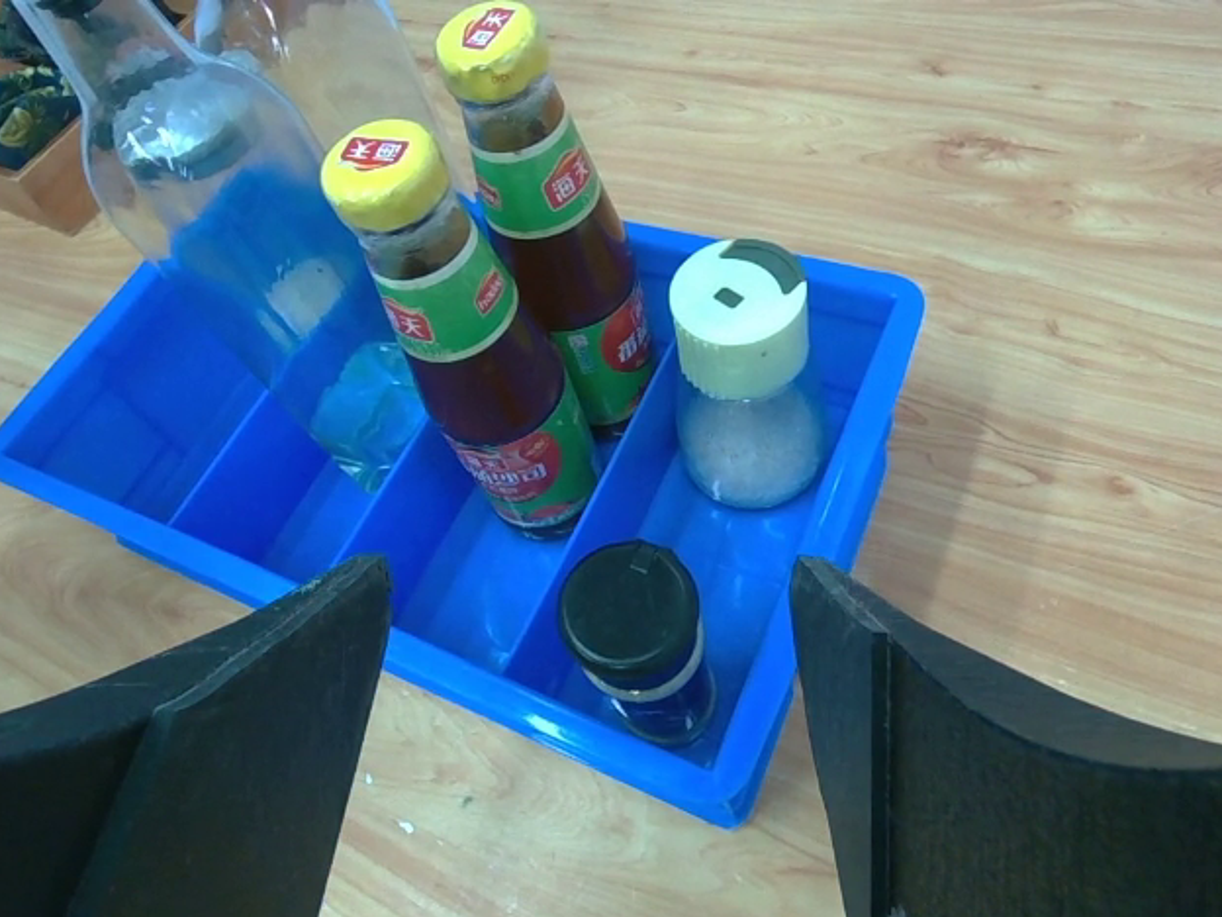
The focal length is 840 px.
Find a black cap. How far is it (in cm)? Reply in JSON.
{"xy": [631, 588], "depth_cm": 23.9}
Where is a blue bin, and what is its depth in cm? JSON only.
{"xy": [147, 439], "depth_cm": 41.3}
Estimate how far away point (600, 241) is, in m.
0.297
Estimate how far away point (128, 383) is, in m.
0.397
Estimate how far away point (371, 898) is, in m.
0.316
